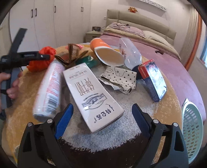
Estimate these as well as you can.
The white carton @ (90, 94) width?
5.2 cm.
